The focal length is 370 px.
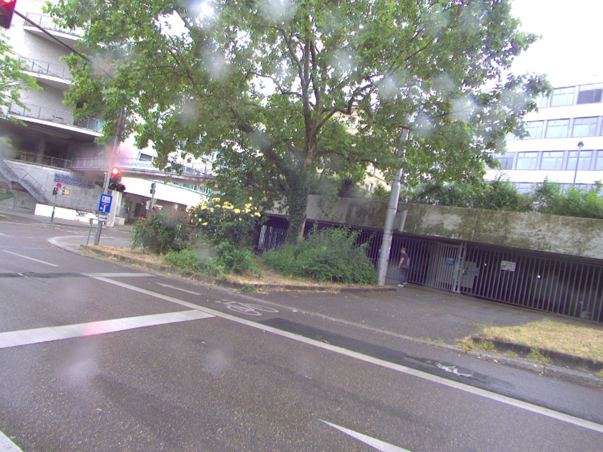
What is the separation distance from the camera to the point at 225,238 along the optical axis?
37.4 ft

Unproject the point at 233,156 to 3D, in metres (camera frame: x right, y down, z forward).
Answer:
(-3.59, -3.56, 19.72)

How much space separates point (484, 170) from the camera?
41.0 ft

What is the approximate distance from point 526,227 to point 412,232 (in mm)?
5010

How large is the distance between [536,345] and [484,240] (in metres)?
11.5

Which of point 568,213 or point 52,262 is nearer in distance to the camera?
point 52,262

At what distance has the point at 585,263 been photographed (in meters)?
18.2

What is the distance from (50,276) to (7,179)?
126ft

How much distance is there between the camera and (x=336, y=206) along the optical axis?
19.0 m

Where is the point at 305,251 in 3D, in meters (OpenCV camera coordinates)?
(0.15, 0.96, 14.50)

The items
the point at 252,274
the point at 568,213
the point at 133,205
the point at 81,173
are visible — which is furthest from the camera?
the point at 133,205

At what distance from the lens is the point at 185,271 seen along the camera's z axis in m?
10.5

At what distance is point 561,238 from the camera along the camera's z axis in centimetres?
1551

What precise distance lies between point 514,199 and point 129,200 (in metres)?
45.8

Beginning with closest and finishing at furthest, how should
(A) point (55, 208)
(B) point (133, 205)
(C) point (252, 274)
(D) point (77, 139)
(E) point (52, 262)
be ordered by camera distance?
(E) point (52, 262) → (C) point (252, 274) → (A) point (55, 208) → (D) point (77, 139) → (B) point (133, 205)

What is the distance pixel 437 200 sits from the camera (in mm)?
19370

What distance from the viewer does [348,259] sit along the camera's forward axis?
1376 cm

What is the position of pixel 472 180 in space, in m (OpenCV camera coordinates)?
(5.57, -1.42, 12.30)

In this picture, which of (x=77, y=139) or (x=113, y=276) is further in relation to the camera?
(x=77, y=139)

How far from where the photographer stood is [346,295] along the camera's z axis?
11560 millimetres

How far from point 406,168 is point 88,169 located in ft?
111

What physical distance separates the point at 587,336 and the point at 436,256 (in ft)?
38.6
